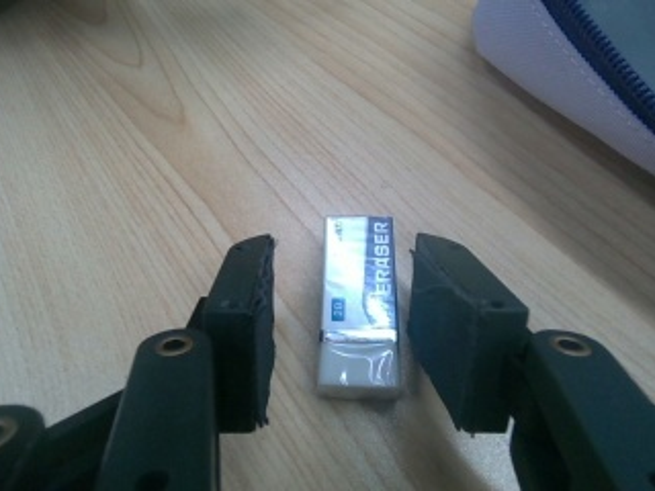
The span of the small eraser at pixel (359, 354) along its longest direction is 43mm.
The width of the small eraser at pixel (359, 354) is 17mm.
